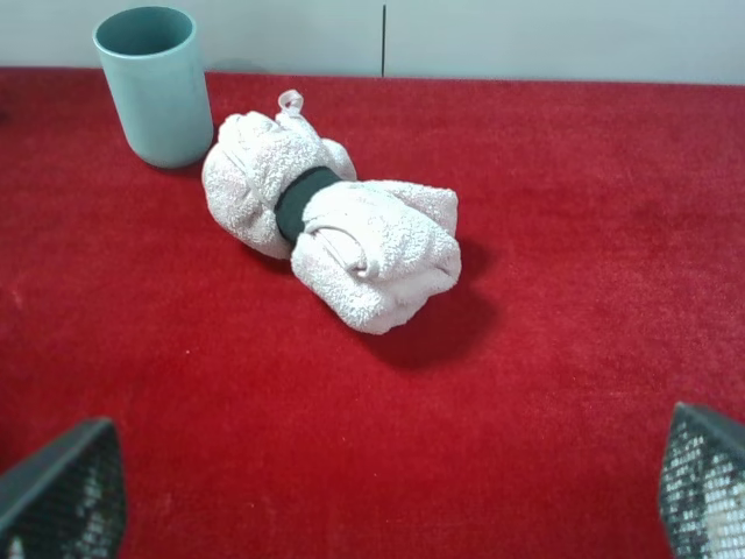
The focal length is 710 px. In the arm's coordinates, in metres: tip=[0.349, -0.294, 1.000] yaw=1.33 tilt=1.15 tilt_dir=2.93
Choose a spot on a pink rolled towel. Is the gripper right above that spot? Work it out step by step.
Pink rolled towel: at (338, 233)
Going straight down, the gripper lands: below the picture
Error right in the picture: about -0.024 m
Error up in the picture: about 0.246 m
Picture right, in the arm's axes = (cos(yaw), sin(yaw)) = (cos(1.33), sin(1.33)) = (0.238, 0.971)
Picture up, in the arm's axes = (-sin(yaw), cos(yaw)) = (-0.971, 0.238)
Move = error right * picture right + error up * picture up = -0.024 * (0.238, 0.971) + 0.246 * (-0.971, 0.238) = (-0.245, 0.035) m
New position = tip + move = (0.349, -0.294) + (-0.245, 0.035) = (0.104, -0.259) m
Distance to move = sqrt((-0.245)^2 + 0.035^2) = 0.247 m
Lined up (within 0.02 m)? 0.247 >= 0.02, so no
